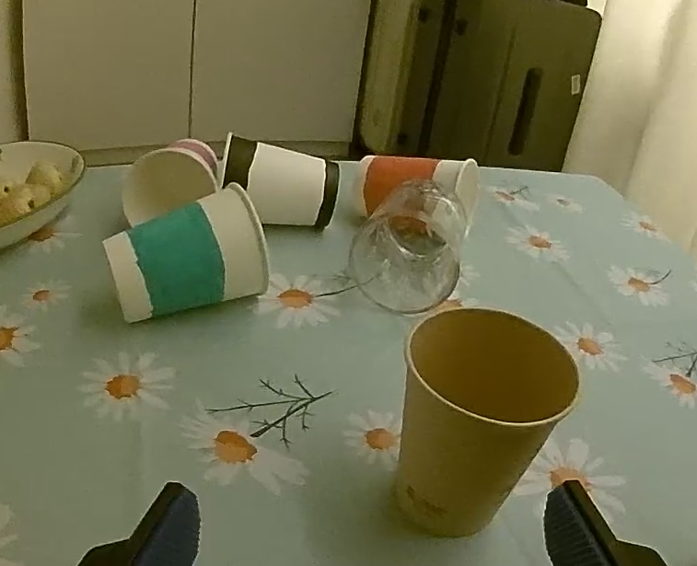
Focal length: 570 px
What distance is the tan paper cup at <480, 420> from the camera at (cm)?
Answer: The tan paper cup at <480, 420> sits about 18 cm away.
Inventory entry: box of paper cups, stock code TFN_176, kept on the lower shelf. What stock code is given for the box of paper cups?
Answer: TFN_176
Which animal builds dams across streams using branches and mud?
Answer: The beaver
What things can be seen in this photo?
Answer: There are several paper cups, a clear glass, a bowl with food in it, a table with a floral cloth, a suitcase and pale cabinet doors.
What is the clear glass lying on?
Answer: A flowery tablecloth
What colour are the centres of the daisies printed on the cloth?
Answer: The daisy centres are orange.
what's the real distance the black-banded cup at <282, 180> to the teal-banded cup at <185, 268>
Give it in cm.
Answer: My estimate is 14 cm.
